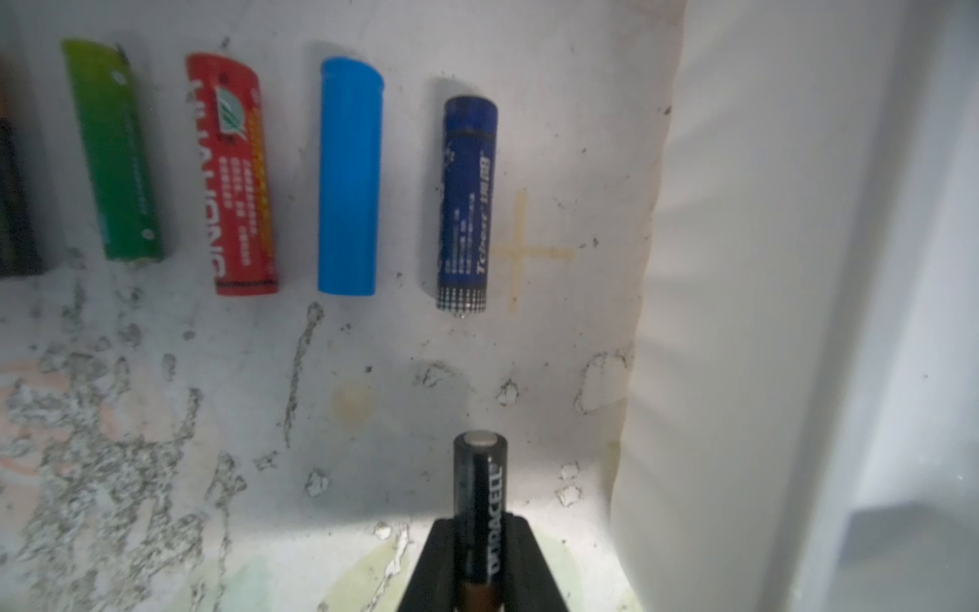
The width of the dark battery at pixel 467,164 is 0.012 meters.
